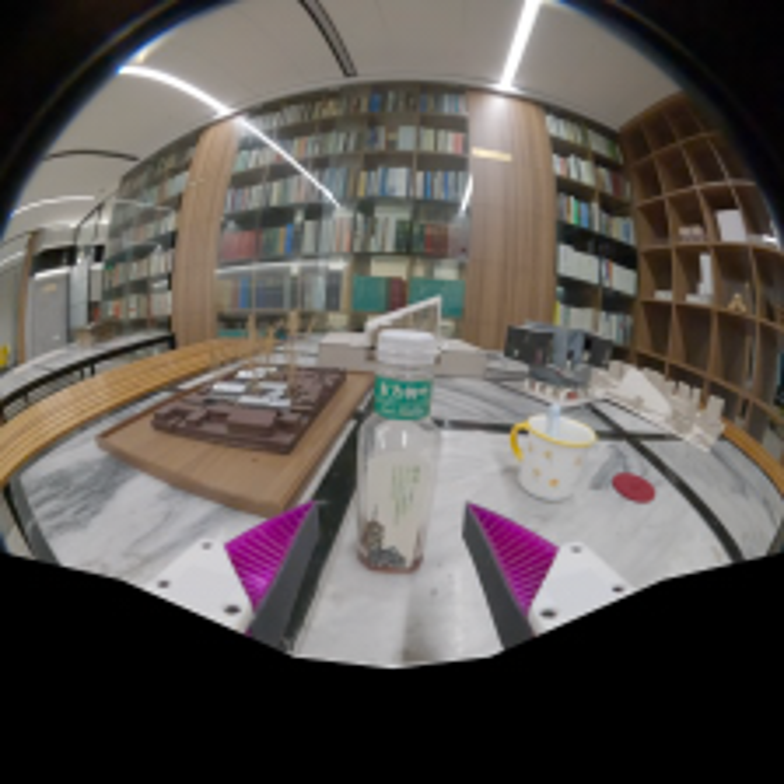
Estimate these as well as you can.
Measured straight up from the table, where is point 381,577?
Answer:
~0 mm
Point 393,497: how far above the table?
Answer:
~92 mm
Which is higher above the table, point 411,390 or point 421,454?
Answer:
point 411,390
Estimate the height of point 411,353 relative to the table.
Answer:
~196 mm
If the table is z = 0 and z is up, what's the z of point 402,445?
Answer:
~134 mm
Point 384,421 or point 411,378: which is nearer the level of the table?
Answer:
point 384,421
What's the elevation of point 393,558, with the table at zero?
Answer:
~26 mm
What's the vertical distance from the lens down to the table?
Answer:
~230 mm
